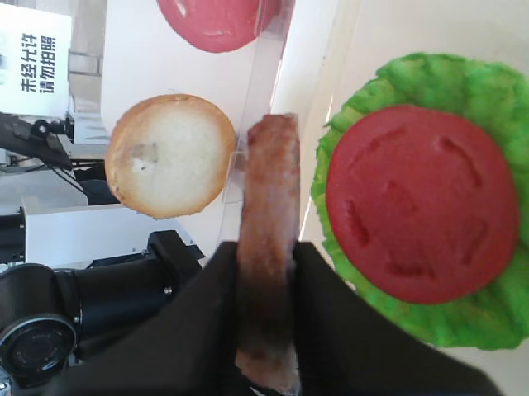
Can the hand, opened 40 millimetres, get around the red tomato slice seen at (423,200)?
no
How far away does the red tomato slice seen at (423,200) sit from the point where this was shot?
6.4 inches
